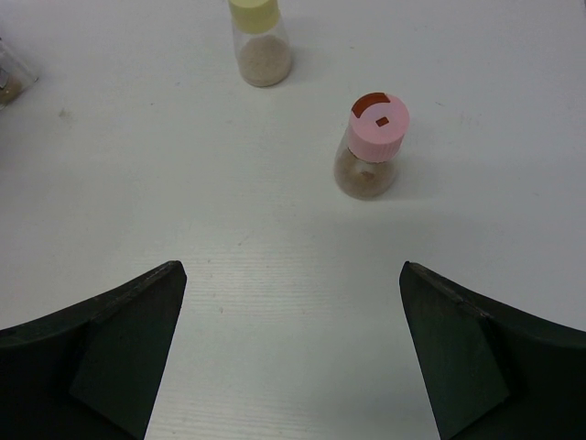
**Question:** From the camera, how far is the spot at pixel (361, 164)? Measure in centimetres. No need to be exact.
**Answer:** Roughly 31 cm from the viewpoint.

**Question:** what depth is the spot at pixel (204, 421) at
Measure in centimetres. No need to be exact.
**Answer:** Its depth is about 32 cm.

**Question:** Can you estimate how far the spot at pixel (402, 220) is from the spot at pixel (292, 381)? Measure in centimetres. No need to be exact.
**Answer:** Straight line: 19 cm.

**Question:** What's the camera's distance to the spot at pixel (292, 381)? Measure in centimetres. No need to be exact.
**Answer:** Approximately 33 cm.

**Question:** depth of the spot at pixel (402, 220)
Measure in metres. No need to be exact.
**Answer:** 0.36 m or so.

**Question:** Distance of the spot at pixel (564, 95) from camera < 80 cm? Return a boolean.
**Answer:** true

